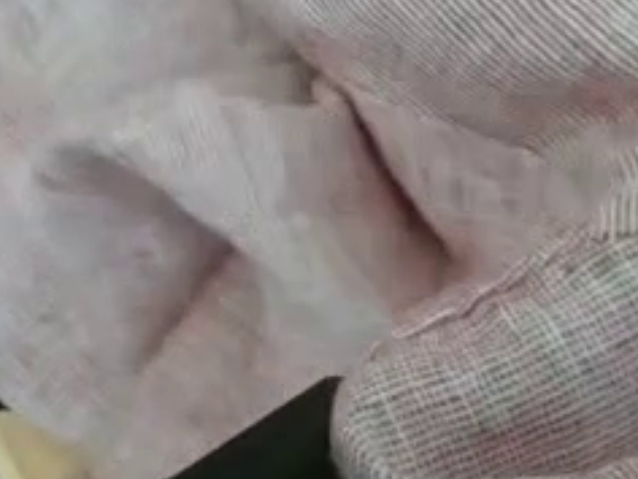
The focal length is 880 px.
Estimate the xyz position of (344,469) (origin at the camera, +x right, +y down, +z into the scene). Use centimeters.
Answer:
(0.3, 2.5, 9.4)

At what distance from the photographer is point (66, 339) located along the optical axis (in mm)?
210

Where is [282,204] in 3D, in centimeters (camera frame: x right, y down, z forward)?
(-0.5, -0.6, 15.3)

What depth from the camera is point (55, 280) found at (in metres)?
0.21

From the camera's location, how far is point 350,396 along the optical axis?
3.86 inches

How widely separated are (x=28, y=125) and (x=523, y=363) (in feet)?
0.52

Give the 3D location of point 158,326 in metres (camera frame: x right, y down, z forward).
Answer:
(-0.034, 0.019, 0.198)

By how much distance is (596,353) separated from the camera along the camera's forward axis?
0.10 metres

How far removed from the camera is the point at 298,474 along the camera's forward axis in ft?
0.26

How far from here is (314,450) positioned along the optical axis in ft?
0.28

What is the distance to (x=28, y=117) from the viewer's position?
22.3cm

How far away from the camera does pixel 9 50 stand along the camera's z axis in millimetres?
228

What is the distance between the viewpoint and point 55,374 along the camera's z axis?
21.1 centimetres
